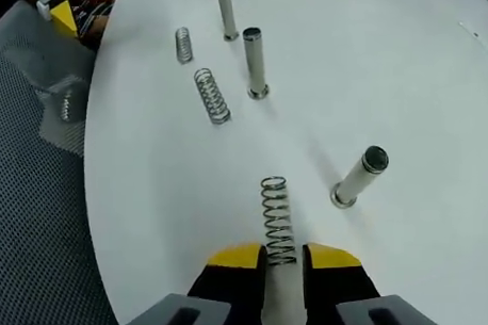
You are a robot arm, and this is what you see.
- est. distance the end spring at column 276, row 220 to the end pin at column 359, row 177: 6 centimetres
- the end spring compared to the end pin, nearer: the end pin
